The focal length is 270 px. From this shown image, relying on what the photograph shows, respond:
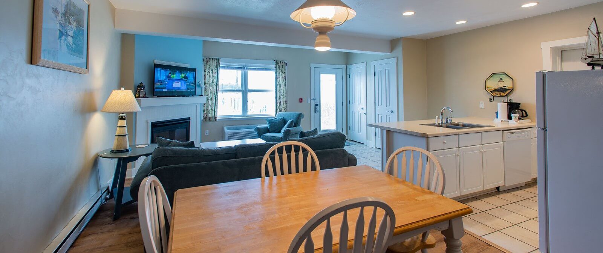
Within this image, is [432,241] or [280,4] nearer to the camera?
[432,241]

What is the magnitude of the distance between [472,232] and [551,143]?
1.02m

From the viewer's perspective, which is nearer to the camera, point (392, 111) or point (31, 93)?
point (31, 93)

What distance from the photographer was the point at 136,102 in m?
3.15

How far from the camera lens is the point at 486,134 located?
3146 mm

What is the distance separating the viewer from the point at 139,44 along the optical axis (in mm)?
4051

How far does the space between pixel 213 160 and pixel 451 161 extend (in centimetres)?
243

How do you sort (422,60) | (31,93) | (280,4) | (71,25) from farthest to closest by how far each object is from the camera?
(422,60), (280,4), (71,25), (31,93)

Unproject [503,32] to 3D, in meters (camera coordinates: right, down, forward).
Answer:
(3.08, -1.43, 4.19)

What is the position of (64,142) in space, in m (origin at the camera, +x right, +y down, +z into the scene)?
(-1.91, 0.13, 2.22)

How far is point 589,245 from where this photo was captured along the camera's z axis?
5.22 feet

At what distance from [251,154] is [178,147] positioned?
23.7 inches

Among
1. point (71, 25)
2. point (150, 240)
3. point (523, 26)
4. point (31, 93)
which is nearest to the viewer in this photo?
point (150, 240)

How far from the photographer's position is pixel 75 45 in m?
2.33

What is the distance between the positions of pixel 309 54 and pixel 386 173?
558 centimetres

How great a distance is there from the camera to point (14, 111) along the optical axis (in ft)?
5.16

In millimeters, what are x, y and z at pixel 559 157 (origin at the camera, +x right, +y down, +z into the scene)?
(1627, 196, 1735)

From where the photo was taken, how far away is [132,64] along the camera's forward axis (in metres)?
3.94

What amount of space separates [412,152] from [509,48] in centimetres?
362

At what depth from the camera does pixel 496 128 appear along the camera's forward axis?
3.18m

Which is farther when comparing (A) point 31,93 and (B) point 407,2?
(B) point 407,2

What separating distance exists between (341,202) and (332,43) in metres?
4.35

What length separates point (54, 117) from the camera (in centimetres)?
204
